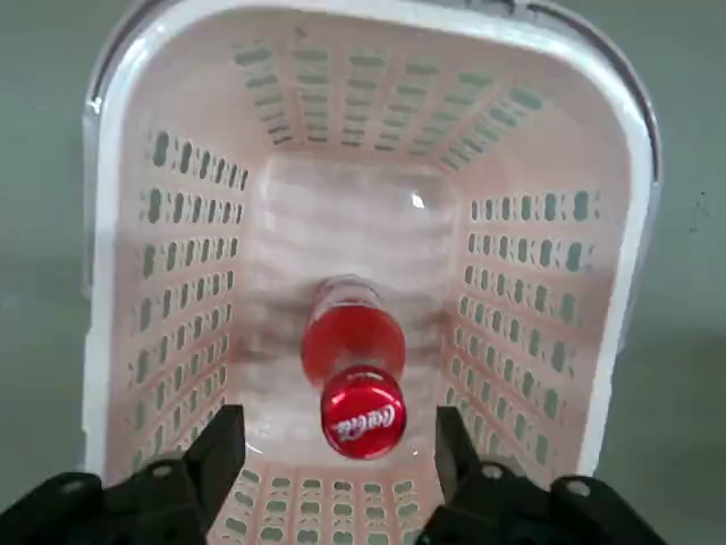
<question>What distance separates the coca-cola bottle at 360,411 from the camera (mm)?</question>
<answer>141</answer>
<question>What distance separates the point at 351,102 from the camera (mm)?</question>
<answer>217</answer>
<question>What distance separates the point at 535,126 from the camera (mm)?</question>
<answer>191</answer>
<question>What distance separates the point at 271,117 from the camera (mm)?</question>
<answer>239</answer>
